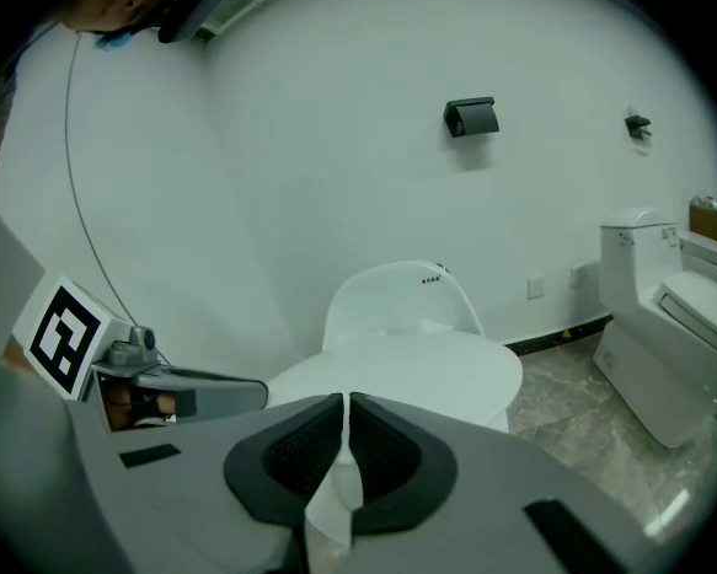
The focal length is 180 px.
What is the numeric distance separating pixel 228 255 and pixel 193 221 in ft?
0.725

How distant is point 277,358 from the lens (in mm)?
911

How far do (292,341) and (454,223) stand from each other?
1.022 metres

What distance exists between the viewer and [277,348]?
3.038 ft

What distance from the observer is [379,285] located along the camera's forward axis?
50.2 cm

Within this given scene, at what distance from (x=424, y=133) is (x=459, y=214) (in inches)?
12.96

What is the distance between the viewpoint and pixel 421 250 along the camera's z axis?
0.710 m

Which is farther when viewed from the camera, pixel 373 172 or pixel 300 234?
pixel 300 234

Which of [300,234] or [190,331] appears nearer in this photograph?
[190,331]

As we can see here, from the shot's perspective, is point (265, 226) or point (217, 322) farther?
point (265, 226)

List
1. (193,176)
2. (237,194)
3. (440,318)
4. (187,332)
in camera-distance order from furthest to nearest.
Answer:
(237,194) → (193,176) → (187,332) → (440,318)

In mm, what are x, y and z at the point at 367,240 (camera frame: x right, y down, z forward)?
(36, -192, 752)

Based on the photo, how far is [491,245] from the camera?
0.631 meters

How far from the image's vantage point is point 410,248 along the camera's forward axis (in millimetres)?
720

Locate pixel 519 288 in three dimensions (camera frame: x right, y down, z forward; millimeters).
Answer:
(669, -4, 641)

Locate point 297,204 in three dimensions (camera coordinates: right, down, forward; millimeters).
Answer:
(-272, -373, 774)

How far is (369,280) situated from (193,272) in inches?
27.76

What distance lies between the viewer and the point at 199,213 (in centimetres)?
65.4

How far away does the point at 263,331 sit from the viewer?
0.876 m

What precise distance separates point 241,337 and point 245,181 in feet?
2.580

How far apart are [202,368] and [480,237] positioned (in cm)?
119.0

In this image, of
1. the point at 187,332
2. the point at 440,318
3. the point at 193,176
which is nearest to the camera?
the point at 440,318

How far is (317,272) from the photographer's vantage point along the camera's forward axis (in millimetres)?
855
